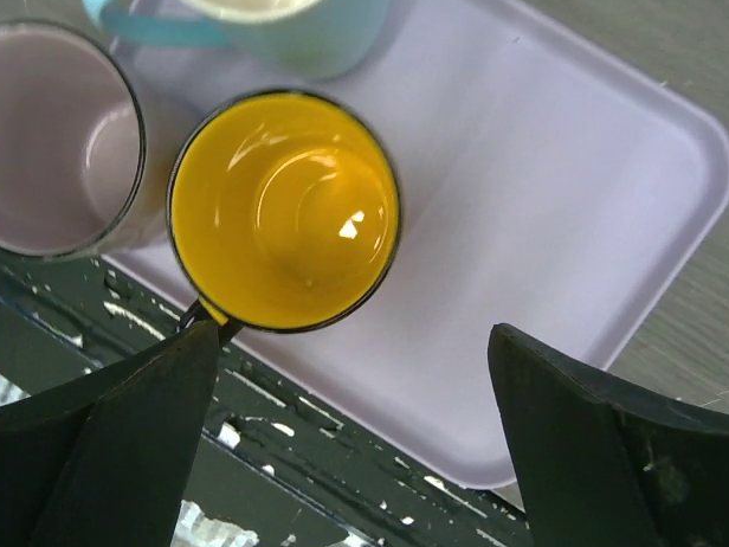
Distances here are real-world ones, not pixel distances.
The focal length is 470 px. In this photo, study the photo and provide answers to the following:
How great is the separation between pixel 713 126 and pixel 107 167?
307 millimetres

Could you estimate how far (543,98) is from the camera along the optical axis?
0.772 ft

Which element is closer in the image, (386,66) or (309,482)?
(386,66)

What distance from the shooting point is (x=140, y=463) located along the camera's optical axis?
0.096 m

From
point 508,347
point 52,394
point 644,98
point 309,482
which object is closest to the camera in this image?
point 52,394

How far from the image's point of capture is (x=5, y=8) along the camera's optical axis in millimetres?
260

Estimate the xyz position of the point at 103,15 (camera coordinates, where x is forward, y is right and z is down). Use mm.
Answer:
(169, -96, -95)

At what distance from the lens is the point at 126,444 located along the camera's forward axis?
0.295 feet

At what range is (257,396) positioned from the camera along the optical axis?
266 millimetres

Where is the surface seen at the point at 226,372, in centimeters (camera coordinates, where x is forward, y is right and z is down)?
(26.7, -8.0, 5.7)

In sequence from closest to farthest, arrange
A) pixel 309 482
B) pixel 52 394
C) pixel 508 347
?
pixel 52 394 < pixel 508 347 < pixel 309 482

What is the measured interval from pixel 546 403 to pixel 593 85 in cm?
19.3

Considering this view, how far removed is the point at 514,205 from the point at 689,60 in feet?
0.355

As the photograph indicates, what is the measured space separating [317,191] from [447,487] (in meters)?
0.179

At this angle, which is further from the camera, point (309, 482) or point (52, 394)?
point (309, 482)

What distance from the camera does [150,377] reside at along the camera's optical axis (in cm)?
10.0

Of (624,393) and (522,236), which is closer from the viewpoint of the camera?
(624,393)

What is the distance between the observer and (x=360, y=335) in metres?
0.255

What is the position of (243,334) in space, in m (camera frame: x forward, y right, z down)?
(0.257, -0.067, 0.034)

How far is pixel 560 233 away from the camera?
0.788 feet

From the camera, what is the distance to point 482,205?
0.797ft

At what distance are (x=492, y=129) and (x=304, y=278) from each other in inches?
4.85

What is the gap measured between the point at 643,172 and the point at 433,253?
11.2cm
